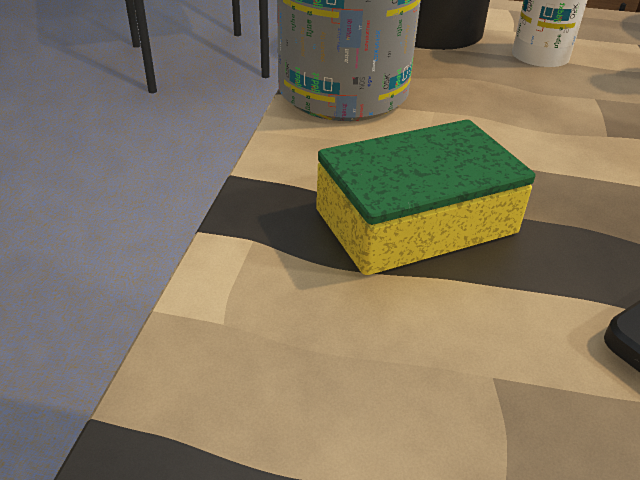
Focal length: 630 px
the spot at (363,60) camera range (mm)	369
the sponge at (420,194) camera range (mm)	277
the spot at (441,397) camera range (mm)	238
